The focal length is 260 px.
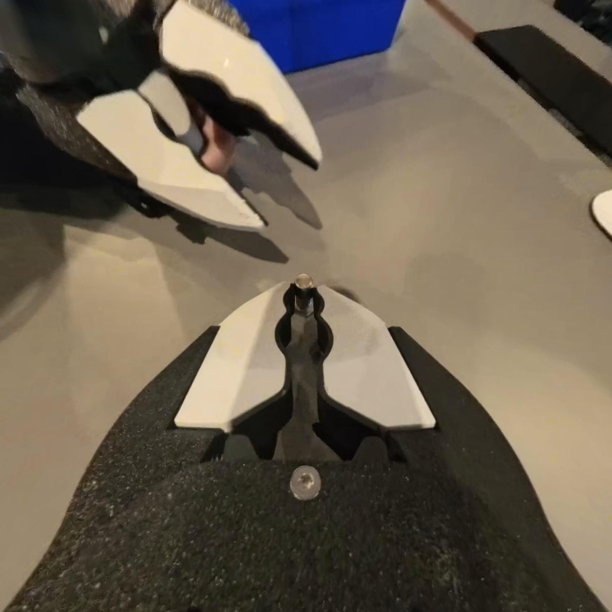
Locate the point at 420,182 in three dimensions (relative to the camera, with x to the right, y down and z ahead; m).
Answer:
(0.103, -0.112, 0.233)

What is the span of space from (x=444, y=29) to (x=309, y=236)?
390mm

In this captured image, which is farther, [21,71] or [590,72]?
[590,72]

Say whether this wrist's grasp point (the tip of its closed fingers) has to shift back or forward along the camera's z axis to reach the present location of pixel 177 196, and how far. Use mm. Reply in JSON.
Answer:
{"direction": "back", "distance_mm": 34}

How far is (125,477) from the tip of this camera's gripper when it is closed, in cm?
10.7

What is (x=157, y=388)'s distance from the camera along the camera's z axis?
7.1 cm

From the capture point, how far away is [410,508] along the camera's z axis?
0.045 meters

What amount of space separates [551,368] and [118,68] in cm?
29.6

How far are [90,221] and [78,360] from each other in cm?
11.2

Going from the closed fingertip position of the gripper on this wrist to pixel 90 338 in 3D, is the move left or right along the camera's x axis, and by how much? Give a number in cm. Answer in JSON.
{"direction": "left", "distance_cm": 13.9}

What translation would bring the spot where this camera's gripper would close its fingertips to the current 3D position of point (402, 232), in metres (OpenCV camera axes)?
(0.079, -0.050, 0.067)

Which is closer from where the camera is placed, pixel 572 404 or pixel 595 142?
pixel 572 404

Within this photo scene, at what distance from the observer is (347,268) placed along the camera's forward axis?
19.4cm

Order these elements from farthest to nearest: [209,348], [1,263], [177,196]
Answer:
[1,263] > [177,196] > [209,348]

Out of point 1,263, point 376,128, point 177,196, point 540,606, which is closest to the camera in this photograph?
point 540,606

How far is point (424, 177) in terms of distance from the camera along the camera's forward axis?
23.5cm

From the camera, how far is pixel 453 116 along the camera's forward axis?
0.271 m

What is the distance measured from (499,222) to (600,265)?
3.20 inches

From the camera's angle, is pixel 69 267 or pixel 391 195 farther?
pixel 391 195

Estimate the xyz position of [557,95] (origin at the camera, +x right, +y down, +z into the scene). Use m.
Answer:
(0.286, -0.239, 0.292)

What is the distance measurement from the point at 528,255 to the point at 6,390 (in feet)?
1.214

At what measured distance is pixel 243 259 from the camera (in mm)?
194

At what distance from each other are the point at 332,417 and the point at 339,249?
15.2 centimetres

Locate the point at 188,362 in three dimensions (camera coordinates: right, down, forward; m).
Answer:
(-0.036, 0.018, 0.079)

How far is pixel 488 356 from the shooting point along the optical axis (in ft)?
0.565

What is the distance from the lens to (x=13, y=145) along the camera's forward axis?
0.755 feet

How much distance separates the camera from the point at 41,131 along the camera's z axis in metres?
0.241
